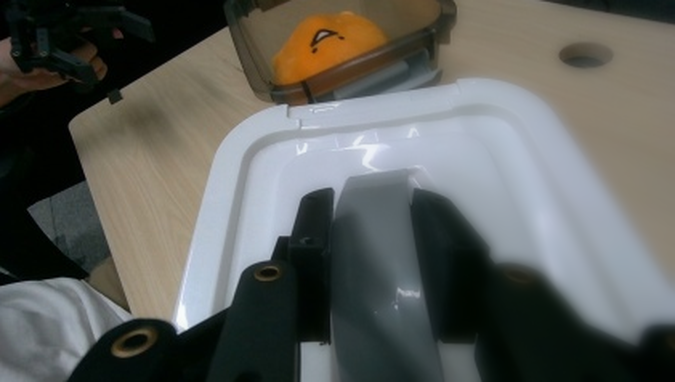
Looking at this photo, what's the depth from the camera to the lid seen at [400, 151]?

0.162 m.

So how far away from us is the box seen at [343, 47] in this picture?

0.298 m.

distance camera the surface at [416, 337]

0.069 m.

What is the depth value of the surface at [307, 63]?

0.304 m.

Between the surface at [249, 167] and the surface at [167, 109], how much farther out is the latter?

0.349 m.

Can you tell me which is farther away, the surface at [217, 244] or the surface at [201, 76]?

The surface at [201, 76].

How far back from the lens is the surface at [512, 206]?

0.130 m.

